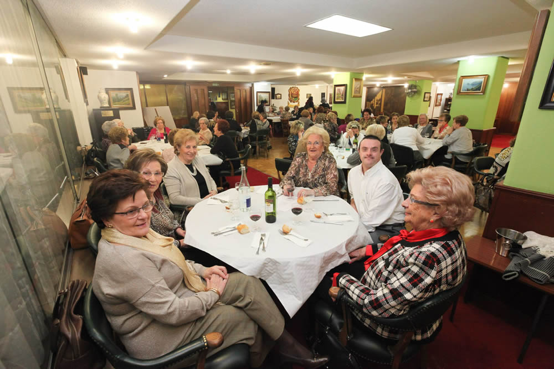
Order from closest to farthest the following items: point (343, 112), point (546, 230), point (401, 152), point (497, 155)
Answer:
point (546, 230), point (497, 155), point (401, 152), point (343, 112)

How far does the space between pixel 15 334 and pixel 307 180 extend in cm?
236

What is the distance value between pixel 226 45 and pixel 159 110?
20.6ft

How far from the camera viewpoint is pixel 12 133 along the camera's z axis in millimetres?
1249

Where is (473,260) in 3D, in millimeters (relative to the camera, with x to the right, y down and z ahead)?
(1504, 580, 1932)

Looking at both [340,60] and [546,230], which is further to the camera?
[340,60]

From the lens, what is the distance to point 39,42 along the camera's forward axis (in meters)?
2.58

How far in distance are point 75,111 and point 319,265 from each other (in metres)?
6.68

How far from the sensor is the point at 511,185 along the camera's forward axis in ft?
6.78

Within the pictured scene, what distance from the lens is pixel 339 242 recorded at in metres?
1.62

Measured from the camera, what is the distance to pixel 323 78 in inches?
485

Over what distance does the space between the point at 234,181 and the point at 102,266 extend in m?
4.44

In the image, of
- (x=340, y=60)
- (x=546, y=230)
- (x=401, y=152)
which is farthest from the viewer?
(x=340, y=60)

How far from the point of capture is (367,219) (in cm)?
219

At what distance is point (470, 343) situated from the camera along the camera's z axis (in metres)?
1.86

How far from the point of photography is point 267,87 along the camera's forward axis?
16031mm

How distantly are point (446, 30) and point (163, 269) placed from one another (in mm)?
6104

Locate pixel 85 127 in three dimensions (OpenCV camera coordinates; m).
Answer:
(-4.69, -1.40, 6.20)

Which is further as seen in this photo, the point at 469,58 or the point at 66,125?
the point at 469,58

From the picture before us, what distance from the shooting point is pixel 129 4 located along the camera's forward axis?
2588mm

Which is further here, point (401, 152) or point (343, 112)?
point (343, 112)

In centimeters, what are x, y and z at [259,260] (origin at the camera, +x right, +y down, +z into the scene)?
(-10, 45, 149)

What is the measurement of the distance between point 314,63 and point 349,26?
112 inches
